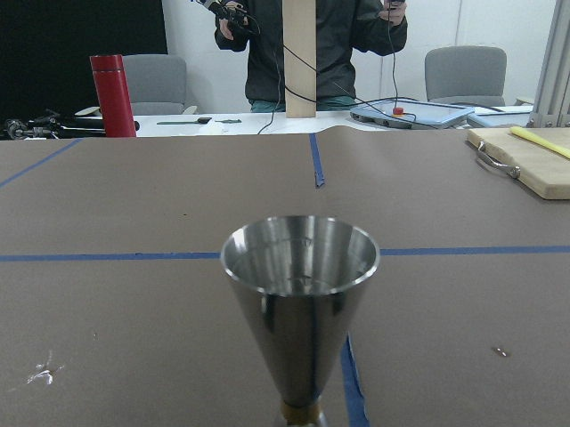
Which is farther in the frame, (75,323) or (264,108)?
(264,108)

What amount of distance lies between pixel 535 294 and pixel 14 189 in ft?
1.857

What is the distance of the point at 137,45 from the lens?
225.1 cm

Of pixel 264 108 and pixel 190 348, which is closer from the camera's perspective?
pixel 190 348

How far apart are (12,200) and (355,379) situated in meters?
0.450

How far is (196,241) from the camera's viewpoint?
378 millimetres

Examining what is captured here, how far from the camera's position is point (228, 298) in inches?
11.78

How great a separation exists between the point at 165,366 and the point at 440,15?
8.586ft

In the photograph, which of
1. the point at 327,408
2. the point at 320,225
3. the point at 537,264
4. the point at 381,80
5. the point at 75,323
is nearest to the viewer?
the point at 320,225

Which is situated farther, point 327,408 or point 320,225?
point 327,408

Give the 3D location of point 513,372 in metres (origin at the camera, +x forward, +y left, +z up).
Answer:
(0.229, -0.127, -0.087)

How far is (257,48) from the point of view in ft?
5.133

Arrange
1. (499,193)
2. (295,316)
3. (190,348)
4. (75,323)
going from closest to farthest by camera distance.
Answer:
1. (295,316)
2. (190,348)
3. (75,323)
4. (499,193)

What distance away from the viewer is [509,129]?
0.620 m

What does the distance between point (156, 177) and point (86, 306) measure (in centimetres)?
26.7

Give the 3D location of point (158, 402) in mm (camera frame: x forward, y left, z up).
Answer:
(219, 68, -99)

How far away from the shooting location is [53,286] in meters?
0.321

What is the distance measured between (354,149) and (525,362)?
0.429 metres

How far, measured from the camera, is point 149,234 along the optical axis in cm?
39.4

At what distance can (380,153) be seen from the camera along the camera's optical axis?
59.9cm

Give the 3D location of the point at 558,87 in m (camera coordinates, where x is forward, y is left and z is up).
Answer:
(0.643, -0.427, 0.201)

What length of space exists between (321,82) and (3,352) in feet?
4.659

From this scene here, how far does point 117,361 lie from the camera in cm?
24.7
